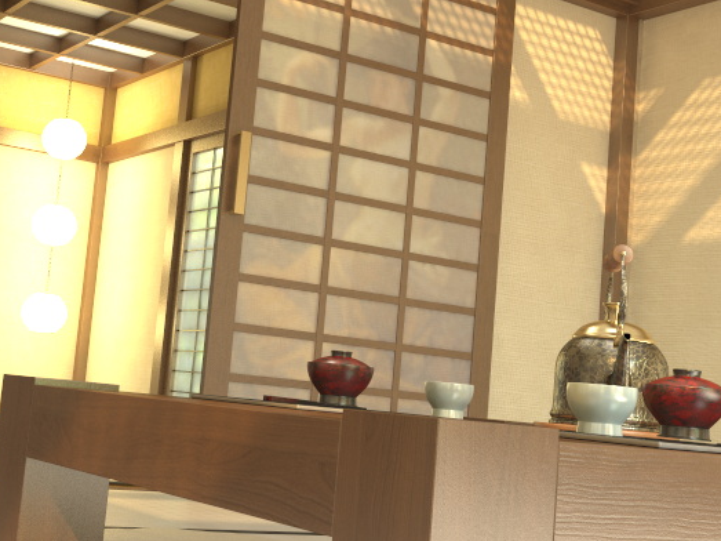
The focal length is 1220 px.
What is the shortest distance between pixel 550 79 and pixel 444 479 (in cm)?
469

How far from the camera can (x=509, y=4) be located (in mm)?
5203

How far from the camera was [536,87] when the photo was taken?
543 cm

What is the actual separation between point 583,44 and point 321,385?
4135 mm

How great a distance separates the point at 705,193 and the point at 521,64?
0.95 metres

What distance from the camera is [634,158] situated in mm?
5672

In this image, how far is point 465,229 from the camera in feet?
16.5

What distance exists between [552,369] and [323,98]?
164 centimetres

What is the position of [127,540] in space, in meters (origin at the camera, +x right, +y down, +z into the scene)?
(-0.40, 0.47, 2.11)

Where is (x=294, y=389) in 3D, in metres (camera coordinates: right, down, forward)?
(-0.25, 0.44, 4.51)

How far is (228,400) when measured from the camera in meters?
1.76

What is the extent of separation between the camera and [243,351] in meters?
4.39

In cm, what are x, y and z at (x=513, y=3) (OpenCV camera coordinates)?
(64, -113, 522)

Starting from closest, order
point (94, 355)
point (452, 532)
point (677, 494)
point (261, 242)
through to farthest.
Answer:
1. point (452, 532)
2. point (677, 494)
3. point (261, 242)
4. point (94, 355)

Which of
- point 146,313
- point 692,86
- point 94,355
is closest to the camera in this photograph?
point 692,86

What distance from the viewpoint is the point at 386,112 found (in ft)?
15.8

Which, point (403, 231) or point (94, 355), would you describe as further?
point (94, 355)

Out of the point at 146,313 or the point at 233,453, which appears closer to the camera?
the point at 233,453

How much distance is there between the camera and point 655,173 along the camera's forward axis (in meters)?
5.57

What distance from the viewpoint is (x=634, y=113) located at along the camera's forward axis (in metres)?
5.68

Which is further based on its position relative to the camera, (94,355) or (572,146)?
(94,355)

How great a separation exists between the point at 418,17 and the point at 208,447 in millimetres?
3887

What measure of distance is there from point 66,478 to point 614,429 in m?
0.78
